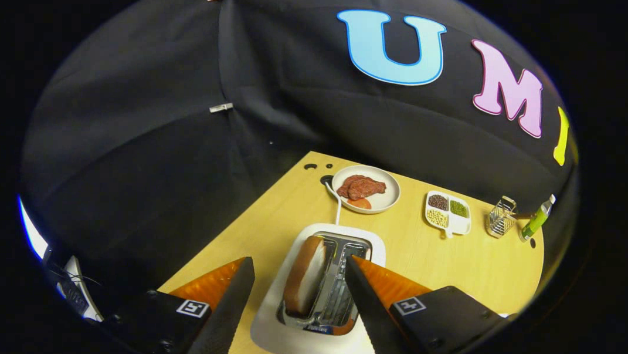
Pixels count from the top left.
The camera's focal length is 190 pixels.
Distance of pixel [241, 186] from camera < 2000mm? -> Yep.
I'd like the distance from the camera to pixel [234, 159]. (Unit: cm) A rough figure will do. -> 75cm.
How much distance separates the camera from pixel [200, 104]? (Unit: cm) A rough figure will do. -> 55cm.
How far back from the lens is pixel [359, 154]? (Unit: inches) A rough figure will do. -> 27in.
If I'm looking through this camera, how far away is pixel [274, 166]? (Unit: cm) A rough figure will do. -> 86cm.
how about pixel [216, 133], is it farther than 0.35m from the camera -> Yep.
